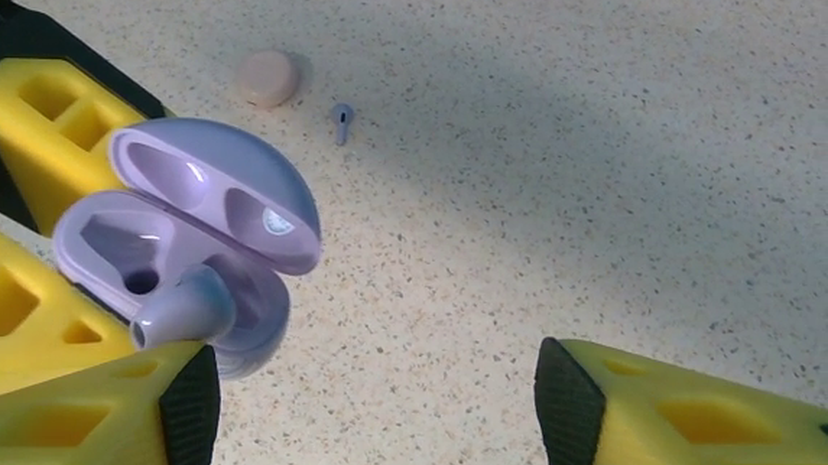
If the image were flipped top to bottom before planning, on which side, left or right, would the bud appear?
Left
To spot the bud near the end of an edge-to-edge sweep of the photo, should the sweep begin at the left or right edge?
Right
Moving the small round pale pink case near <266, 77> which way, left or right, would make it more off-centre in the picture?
Left
